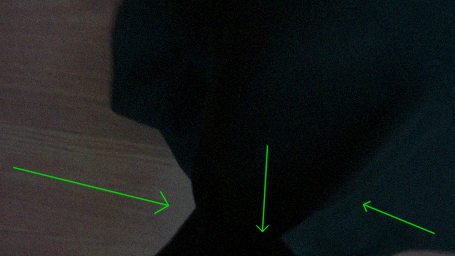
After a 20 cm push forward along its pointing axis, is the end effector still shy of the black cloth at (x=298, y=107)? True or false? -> False
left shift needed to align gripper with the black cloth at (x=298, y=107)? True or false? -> False
